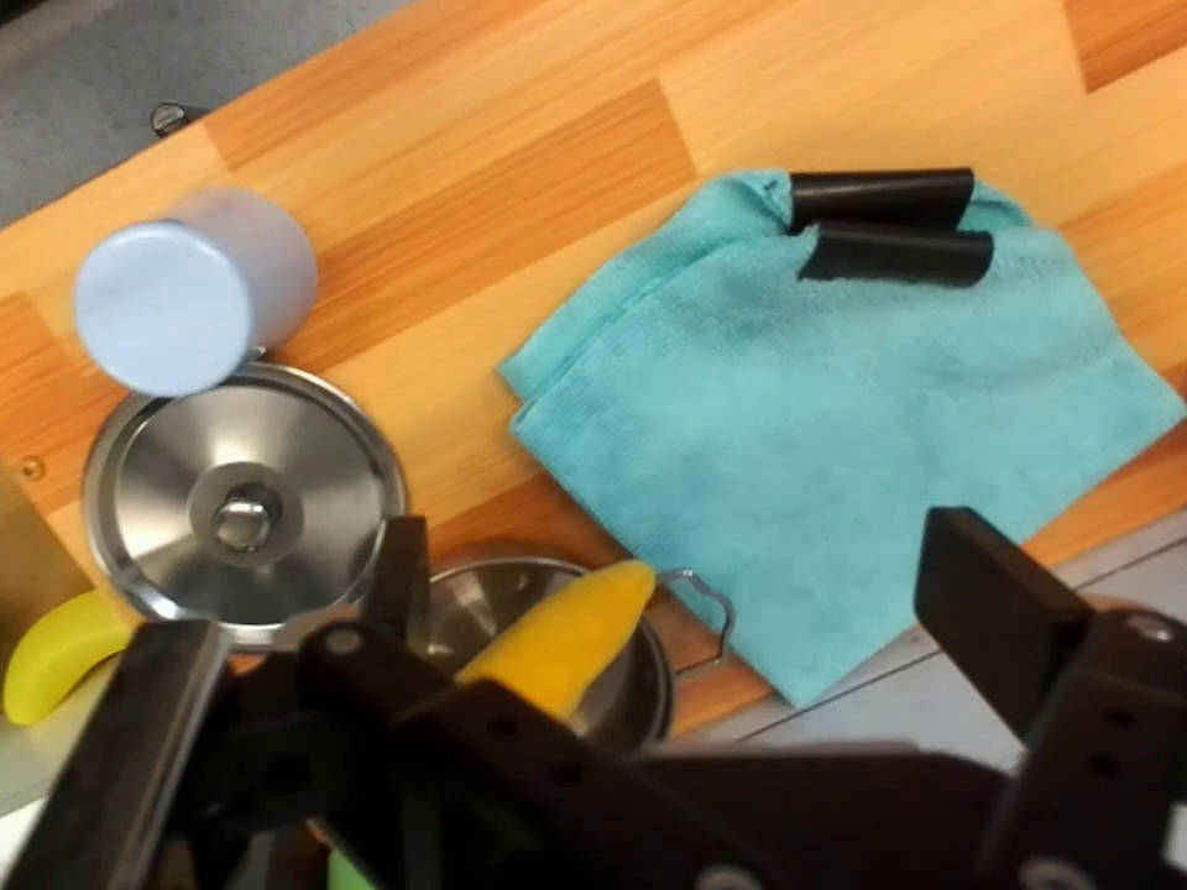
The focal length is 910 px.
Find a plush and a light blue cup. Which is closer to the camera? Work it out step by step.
Plush: pixel (587, 619), depth ~ 26.2 cm
Light blue cup: pixel (179, 297), depth ~ 19.7 cm
Depths: 19.7 < 26.2
Closer: light blue cup
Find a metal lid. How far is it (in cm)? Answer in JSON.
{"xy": [245, 496], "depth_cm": 28.0}
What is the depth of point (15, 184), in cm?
80.1
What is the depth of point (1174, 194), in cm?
26.9
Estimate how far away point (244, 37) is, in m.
0.771
